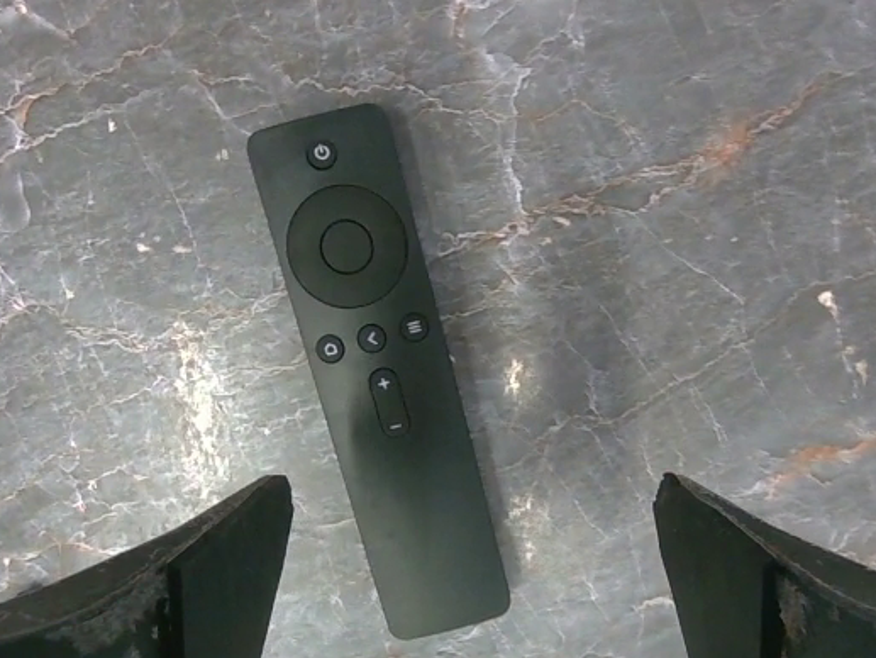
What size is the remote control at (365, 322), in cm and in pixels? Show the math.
Actual size ≈ 14.9 cm
Opposite edges: (313, 115), (444, 630)
Size in the image = √((444 − 313)² + (630 − 115)²) = 531 px
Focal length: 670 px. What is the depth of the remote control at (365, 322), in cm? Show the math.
Depth = focal length × actual size ÷ size in the image = 670 × 14.9 ÷ 531 = 18.8 cm
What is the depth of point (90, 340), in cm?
19.0
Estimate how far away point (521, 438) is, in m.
0.203
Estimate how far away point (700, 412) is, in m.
0.206
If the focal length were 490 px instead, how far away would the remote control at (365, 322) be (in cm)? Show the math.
Depth = focal length × actual size ÷ size in the image = 490 × 14.9 ÷ 531 = 13.7 cm
